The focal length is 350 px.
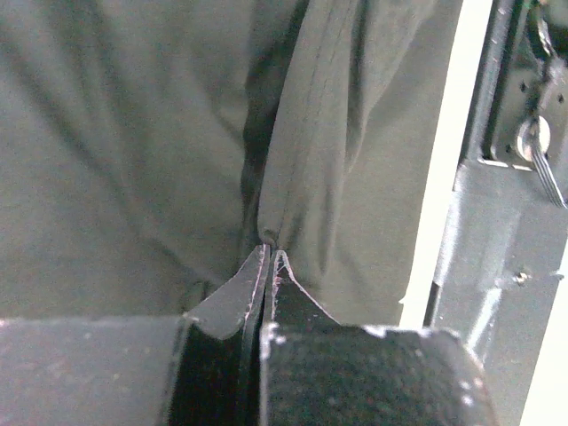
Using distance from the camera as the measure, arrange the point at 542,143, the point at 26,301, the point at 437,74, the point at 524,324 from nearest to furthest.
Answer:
the point at 26,301 < the point at 437,74 < the point at 542,143 < the point at 524,324

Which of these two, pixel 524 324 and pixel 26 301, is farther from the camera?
pixel 524 324

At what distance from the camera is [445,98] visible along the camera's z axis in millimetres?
214

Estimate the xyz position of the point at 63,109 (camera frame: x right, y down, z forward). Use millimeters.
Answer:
(-90, -44, 142)

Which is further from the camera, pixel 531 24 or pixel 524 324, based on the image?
pixel 524 324

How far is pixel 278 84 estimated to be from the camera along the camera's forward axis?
167 mm

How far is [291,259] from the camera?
0.582ft

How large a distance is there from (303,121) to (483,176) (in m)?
0.150

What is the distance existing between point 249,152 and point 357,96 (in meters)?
0.064

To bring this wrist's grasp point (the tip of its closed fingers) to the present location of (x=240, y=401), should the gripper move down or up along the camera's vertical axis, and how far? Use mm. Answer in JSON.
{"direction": "down", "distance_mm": 19}

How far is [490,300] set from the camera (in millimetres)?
269

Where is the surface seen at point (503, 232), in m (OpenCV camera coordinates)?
(0.166, 0.011, 0.259)

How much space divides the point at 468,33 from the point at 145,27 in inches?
7.31

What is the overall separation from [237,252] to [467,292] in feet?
0.599

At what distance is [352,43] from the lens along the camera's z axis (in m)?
0.172

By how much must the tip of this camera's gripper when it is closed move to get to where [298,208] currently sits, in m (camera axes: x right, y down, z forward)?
(0.013, -0.021, 0.020)

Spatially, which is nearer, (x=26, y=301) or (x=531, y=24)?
(x=26, y=301)

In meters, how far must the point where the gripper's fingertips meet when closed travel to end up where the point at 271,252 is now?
0.011

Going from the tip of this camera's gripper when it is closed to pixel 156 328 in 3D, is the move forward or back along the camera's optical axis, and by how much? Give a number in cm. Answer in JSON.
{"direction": "back", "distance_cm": 11.6}

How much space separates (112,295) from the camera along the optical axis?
16.3 centimetres

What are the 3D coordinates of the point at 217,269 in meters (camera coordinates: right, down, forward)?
(-0.033, 0.026, 0.177)

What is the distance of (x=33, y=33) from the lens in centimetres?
13.3

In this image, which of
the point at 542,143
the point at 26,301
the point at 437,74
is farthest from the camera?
the point at 542,143

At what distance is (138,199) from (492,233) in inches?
9.50

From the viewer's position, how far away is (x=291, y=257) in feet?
0.580

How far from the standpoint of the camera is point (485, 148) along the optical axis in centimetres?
23.2

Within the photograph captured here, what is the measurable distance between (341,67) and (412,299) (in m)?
0.159
